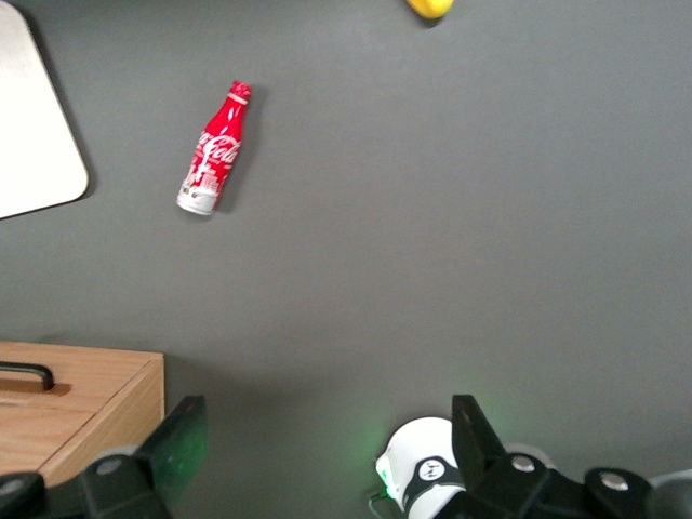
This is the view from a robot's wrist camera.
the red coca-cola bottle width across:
5 cm
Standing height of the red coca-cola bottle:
4 cm
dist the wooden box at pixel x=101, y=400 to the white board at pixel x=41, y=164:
35 cm
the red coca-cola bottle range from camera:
56 cm
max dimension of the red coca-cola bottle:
19 cm
